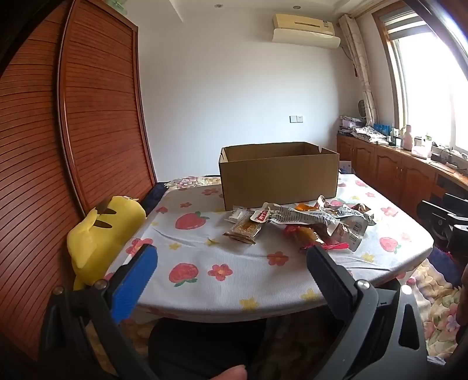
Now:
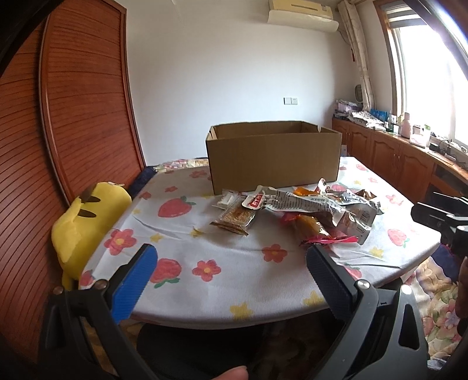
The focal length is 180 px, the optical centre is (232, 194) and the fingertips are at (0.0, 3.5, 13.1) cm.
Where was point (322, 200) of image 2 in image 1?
[319, 214]
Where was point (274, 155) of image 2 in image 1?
[278, 175]
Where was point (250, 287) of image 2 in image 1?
[257, 285]
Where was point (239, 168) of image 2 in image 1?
[248, 187]
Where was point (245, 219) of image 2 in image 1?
[253, 231]
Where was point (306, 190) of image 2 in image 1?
[306, 205]
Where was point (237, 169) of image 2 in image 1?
[245, 188]
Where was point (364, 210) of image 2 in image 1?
[357, 222]
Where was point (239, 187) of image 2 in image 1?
[248, 204]
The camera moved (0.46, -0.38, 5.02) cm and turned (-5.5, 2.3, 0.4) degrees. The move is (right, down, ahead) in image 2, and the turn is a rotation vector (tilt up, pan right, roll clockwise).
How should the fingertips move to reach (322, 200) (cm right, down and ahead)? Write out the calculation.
In image 1: (319, 214)
Lens distortion: small
Without the rotation = (319, 214) rotated by (5.5, -2.3, -0.4) degrees = (310, 196)
Shift in x = 310 - 322 = -12 px
Pixels from centre = 310 - 232 = 78 px
Depth = (focal length * move right - pixels from centre * move ahead) / shift = (180 * 0.46 - 78 * 5.02) / (-12) = (82.8 - 391.56) / (-12) = -308.76 / (-12) = 25.7 cm
Right of the camera: about 14.1 cm
Down from the camera: about 1.1 cm
Offset = (right, down, depth) - fingertips = (14.1, 1.1, 25.7) - (0.0, 3.5, 13.1) = (14.1, -2.4, 12.6) cm
Between the fingers? no
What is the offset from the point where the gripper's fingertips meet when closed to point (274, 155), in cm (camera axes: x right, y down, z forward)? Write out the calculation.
In image 1: (278, 175)
Lens distortion: small
Without the rotation = (278, 175) rotated by (5.5, -2.3, -0.4) degrees = (271, 157)
Shift in x = 271 - 274 = -3 px, too small to triangulate
Estimated depth: about 35.4 cm
Right of the camera: about 8.6 cm
Down from the camera: about -8.0 cm
Offset = (right, down, depth) - fingertips = (8.6, -8.0, 35.4) - (0.0, 3.5, 13.1) = (8.6, -11.5, 22.3) cm
Between the fingers? no
